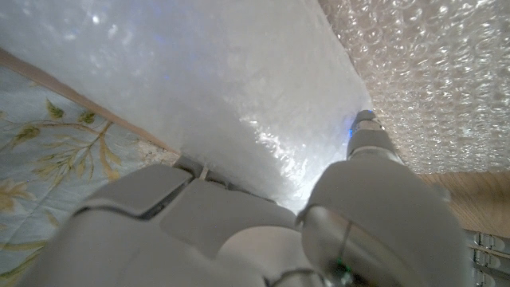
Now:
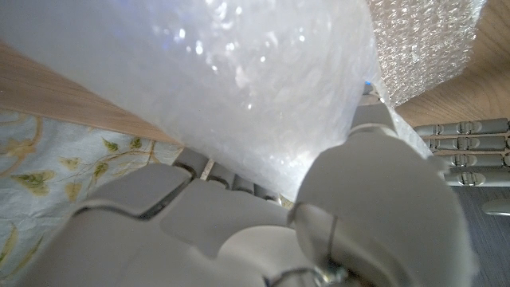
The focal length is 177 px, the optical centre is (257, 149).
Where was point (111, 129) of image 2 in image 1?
[61, 93]
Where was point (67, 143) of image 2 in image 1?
out of view
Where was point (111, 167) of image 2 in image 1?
[42, 134]
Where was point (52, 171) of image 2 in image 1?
out of view
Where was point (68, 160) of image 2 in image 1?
out of view
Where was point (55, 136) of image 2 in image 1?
out of view
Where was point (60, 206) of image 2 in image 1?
out of view
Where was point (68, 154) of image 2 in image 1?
out of view
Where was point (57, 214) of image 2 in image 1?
out of view
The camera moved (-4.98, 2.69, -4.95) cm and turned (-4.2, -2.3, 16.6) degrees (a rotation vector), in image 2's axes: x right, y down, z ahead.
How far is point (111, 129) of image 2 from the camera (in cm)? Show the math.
In image 1: (61, 93)
Lens distortion: small
Without the rotation = (61, 93) rotated by (4.2, 2.3, -16.6) degrees = (64, 138)
Shift in x = 64 - 111 = -47 px
Pixels from centre = 64 - 257 = -193 px
Depth = (focal length * move right - pixels from centre * move ahead) / shift = (177 * (-4.98) - (-193) * (-4.95)) / (-47) = (-881.46 - 955.35) / (-47) = -1836.81 / (-47) = 39.1 cm
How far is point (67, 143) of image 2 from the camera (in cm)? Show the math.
In image 1: out of view, so can't triangulate
Estimated depth ≈ 37.0 cm
